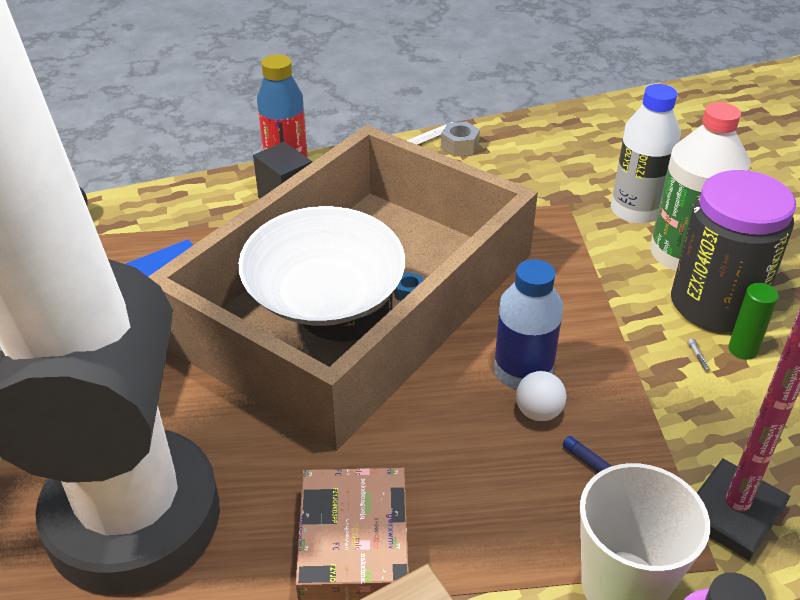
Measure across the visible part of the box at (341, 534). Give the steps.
Actual span ≈ 7.4 cm
Opposite edges: (299, 534), (406, 534)
Apparent span = 406 − 299 = 107 px
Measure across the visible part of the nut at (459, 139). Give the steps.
Actual span ≈ 4.1 cm
Opposite edges: (441, 139), (478, 139)
Apparent span = 478 − 441 = 37 px
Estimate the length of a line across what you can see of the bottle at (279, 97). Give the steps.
Actual span ≈ 8.6 cm
Opposite edges: (276, 55), (283, 141)
Apparent span = √((283 − 276)² + (141 − 55)²) = 86 px
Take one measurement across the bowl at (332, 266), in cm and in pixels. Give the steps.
Actual span ≈ 13.8 cm
Opposite edges: (239, 266), (404, 266)
Apparent span = 404 − 239 = 165 px
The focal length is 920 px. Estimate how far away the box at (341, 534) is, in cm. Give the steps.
Depth = focal length × actual span ÷ apparent span = 920 × 7.4 ÷ 107 = 63.6 cm
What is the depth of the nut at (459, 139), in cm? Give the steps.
Depth = focal length × actual span ÷ apparent span = 920 × 4.1 ÷ 37 = 101.9 cm
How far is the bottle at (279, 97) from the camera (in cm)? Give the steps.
Depth = focal length × actual span ÷ apparent span = 920 × 8.6 ÷ 86 = 92.0 cm
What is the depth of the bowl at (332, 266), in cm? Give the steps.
Depth = focal length × actual span ÷ apparent span = 920 × 13.8 ÷ 165 = 76.9 cm
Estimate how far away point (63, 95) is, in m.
2.389
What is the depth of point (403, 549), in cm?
62.5
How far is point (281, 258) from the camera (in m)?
0.812
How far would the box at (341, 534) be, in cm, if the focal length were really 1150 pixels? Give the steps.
Depth = focal length × actual span ÷ apparent span = 1150 × 7.4 ÷ 107 = 79.5 cm
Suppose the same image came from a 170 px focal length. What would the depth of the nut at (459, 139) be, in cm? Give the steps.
Depth = focal length × actual span ÷ apparent span = 170 × 4.1 ÷ 37 = 18.8 cm
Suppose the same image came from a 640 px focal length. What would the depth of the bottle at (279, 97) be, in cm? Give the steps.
Depth = focal length × actual span ÷ apparent span = 640 × 8.6 ÷ 86 = 64.0 cm
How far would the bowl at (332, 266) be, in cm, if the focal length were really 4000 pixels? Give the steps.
Depth = focal length × actual span ÷ apparent span = 4000 × 13.8 ÷ 165 = 334.5 cm
